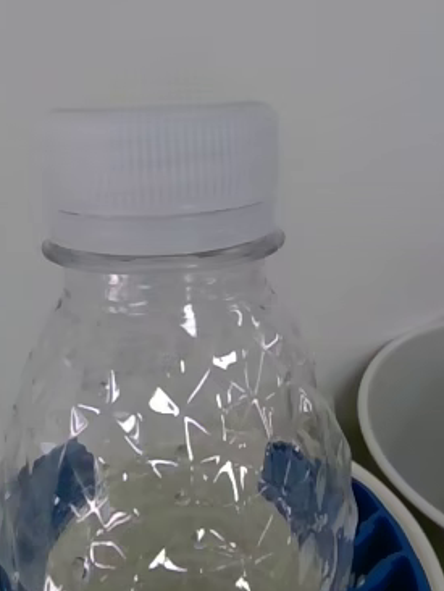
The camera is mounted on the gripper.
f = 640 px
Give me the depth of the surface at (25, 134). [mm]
approximately 267 mm
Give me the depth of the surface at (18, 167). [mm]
approximately 269 mm
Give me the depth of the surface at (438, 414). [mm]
approximately 490 mm
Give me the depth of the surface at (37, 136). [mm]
approximately 271 mm
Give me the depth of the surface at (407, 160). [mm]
approximately 390 mm
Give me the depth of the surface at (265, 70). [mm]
approximately 318 mm
